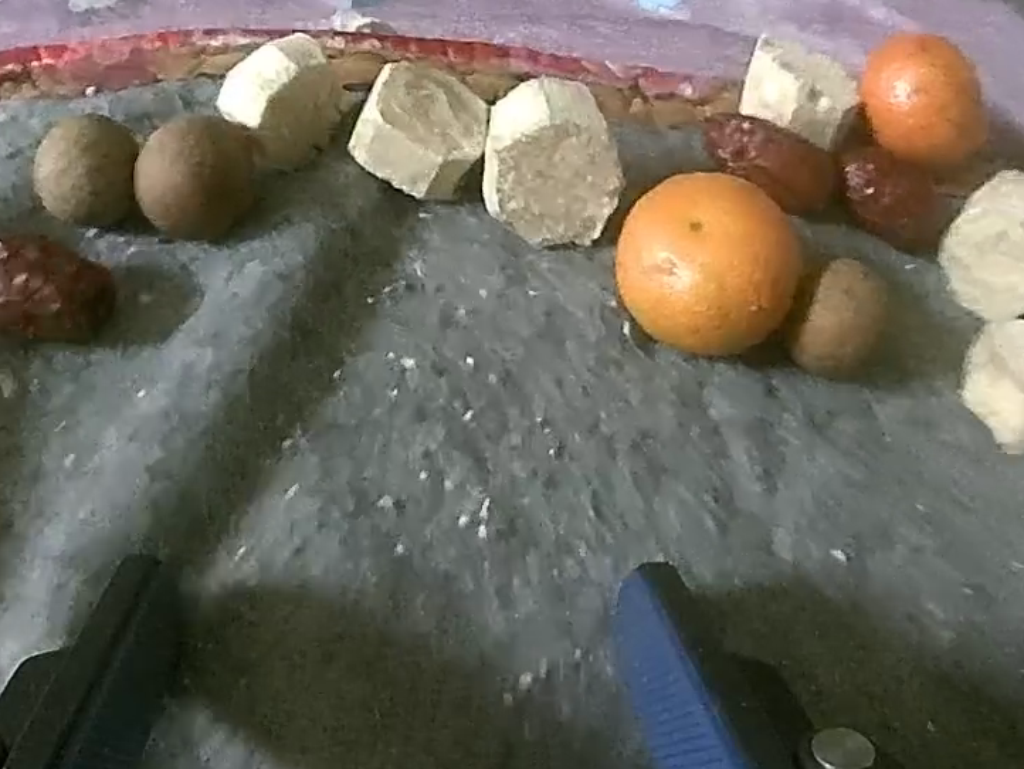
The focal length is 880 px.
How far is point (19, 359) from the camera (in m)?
0.15
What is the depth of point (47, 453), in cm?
13.7
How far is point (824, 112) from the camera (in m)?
0.18
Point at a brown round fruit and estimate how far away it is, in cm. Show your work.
Position in the image: (196, 163)
Edges: (134, 177), (253, 177)
Apparent span = 253 - 134 = 119 px
Actual span ~ 2.2 cm
Distance = focal length * actual span / apparent span = 880 * 2.2 / 119 = 16.3 cm
